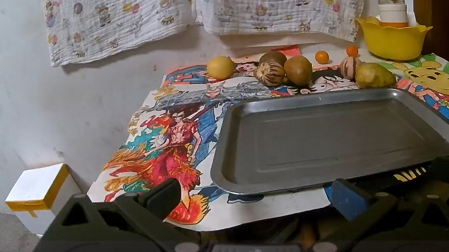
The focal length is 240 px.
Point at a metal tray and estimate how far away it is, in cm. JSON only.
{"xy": [300, 141], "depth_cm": 29.2}
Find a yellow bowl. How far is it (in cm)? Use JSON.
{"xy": [390, 43], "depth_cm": 50.8}
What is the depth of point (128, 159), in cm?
29.3
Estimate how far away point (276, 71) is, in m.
0.440
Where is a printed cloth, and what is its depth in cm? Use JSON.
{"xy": [175, 130], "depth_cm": 34.9}
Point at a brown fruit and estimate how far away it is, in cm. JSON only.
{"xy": [298, 67], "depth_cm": 43.6}
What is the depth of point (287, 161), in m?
0.260
